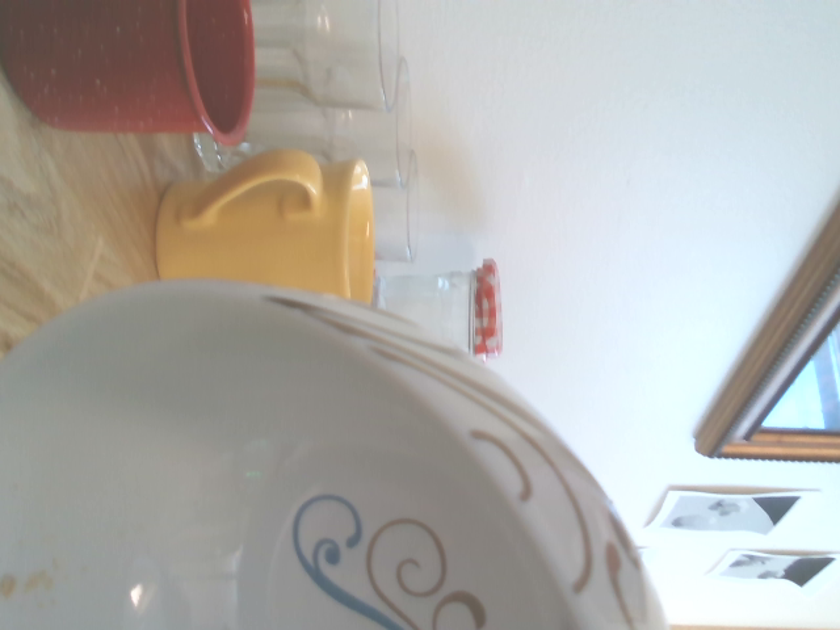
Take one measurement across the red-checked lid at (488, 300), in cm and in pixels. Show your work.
Actual size ≈ 8.0 cm
Edge pixels: (488, 259), (488, 356)
Size in the image = 356 - 259 = 97 px
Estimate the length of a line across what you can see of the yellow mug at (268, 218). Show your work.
Actual size ≈ 13.7 cm
Edge pixels: (161, 206), (373, 231)
Size in the image = √((373 - 161)² + (231 - 206)²) = 213 px
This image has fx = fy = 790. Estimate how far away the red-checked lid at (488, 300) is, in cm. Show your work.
Distance from the camera = focal length × actual size / size in the image = 790 × 8.0 / 97 = 65.2 cm
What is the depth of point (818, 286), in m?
0.710
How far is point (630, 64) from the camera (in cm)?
58.2
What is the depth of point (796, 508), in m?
1.005
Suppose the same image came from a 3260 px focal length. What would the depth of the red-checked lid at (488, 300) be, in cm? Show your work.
Distance from the camera = focal length × actual size / size in the image = 3260 × 8.0 / 97 = 268.9 cm
